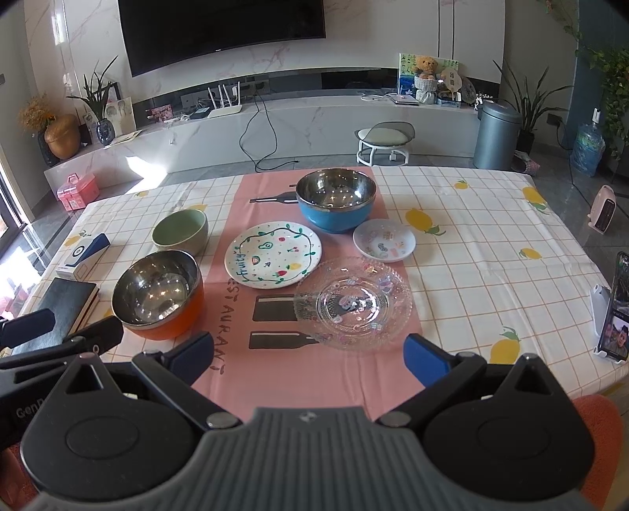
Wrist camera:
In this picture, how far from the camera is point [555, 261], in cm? 38.8cm from the camera.
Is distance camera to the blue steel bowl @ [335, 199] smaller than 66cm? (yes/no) Yes
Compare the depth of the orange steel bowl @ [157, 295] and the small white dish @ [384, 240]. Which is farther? I'd go with the small white dish.
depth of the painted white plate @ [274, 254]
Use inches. It's about 17.4in away.
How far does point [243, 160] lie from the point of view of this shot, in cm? Its depth is about 162.8cm.
